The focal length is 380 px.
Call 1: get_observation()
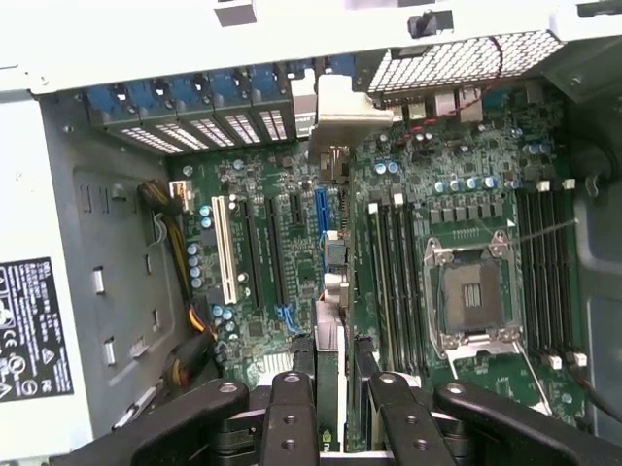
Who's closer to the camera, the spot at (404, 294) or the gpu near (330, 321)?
The closer one is the gpu near (330, 321).
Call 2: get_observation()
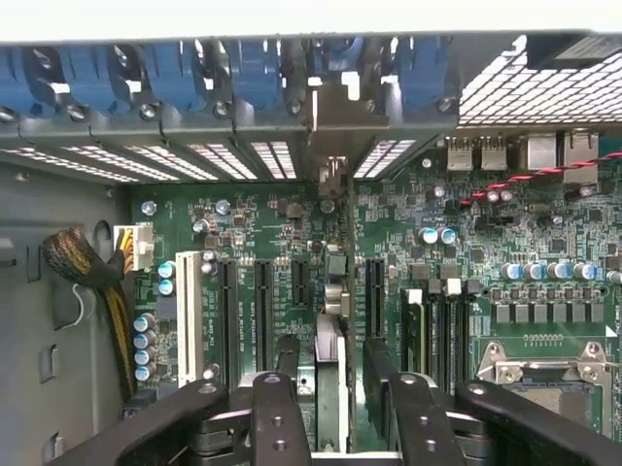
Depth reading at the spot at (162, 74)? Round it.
9 cm, roughly.
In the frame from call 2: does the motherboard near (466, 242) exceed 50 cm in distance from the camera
No.
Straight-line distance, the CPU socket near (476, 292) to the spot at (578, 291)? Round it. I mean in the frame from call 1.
That's roughly 9 cm.
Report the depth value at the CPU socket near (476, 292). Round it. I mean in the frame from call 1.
It's about 32 cm away.
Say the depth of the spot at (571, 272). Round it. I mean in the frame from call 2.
I'd say 21 cm.
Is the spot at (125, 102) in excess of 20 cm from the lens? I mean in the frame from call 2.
No.
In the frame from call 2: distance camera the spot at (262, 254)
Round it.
21 cm from the camera.
